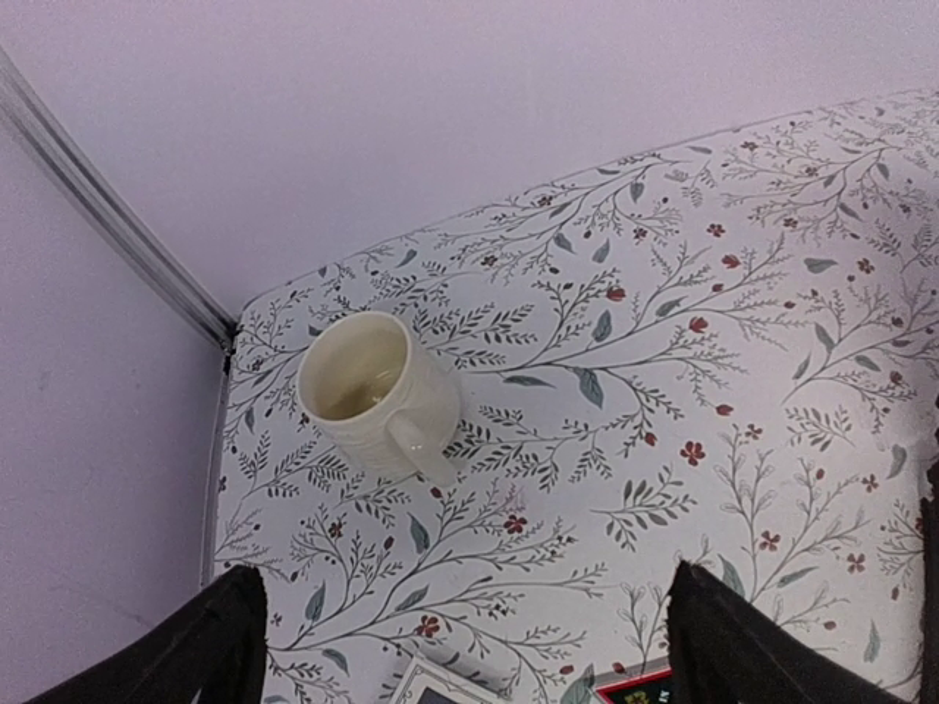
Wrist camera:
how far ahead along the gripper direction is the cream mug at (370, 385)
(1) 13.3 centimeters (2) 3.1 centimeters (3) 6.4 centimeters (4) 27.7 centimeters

4

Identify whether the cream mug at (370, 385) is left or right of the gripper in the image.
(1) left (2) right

1

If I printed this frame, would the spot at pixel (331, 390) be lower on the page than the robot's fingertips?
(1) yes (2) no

2

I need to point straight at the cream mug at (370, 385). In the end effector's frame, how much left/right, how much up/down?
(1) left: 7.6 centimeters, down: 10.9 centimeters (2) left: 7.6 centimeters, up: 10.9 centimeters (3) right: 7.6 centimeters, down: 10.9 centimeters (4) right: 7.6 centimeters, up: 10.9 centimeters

1

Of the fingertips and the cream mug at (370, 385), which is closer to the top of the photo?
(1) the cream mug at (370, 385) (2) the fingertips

1

